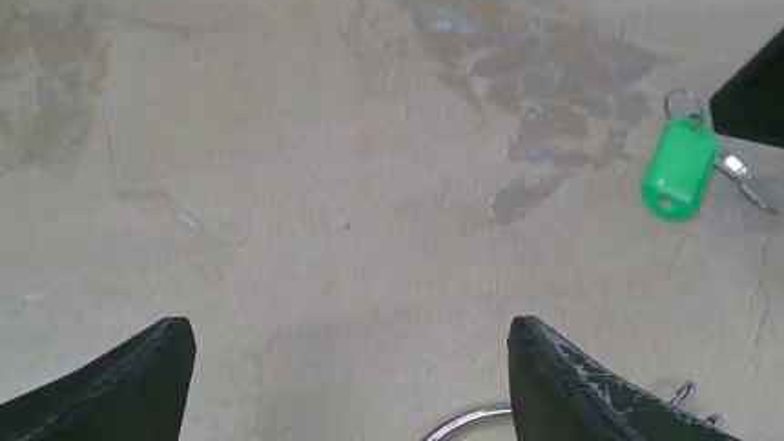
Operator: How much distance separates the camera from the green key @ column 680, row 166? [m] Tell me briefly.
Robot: I'd estimate 0.269m.
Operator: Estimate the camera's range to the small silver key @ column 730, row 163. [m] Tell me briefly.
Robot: Depth: 0.279m.
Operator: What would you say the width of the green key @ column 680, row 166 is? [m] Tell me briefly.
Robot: Something like 0.023m.
